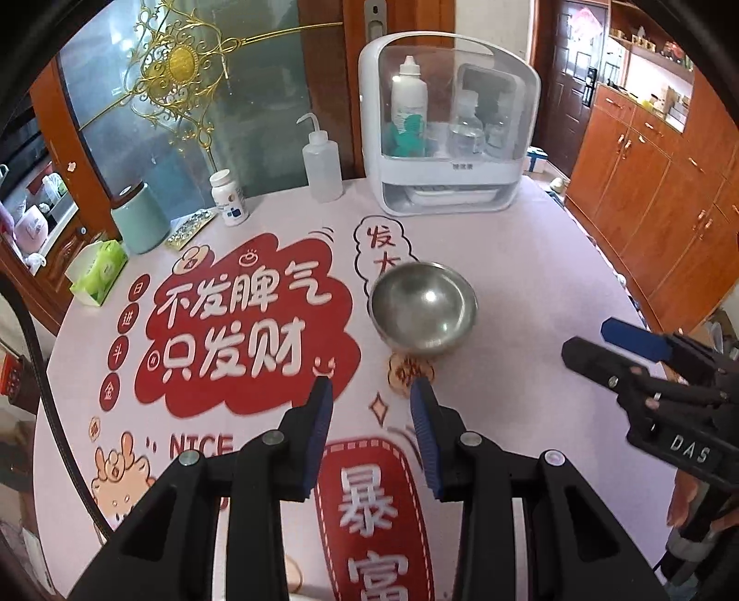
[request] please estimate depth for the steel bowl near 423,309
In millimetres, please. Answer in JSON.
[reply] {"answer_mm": 306}
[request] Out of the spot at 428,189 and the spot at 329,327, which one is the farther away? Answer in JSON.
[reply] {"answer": "spot at 428,189"}
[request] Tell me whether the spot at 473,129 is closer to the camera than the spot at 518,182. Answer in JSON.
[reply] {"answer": true}
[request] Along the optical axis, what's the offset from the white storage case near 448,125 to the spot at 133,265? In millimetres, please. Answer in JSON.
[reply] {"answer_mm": 98}
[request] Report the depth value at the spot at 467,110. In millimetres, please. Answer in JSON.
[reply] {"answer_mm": 322}
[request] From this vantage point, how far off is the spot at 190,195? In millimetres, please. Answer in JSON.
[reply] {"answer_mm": 507}
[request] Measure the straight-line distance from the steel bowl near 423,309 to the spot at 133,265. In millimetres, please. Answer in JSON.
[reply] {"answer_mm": 574}
